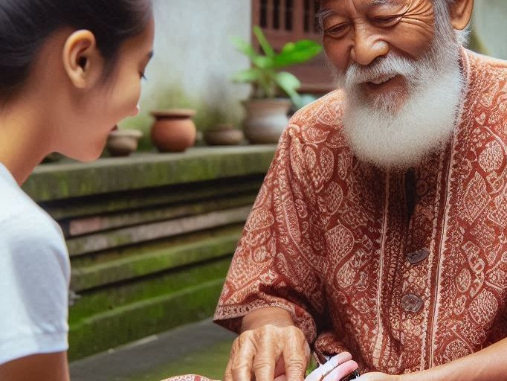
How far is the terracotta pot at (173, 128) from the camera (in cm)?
551.6
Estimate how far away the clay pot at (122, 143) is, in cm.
521.5
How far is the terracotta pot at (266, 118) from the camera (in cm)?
623.4
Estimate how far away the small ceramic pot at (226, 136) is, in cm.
606.6
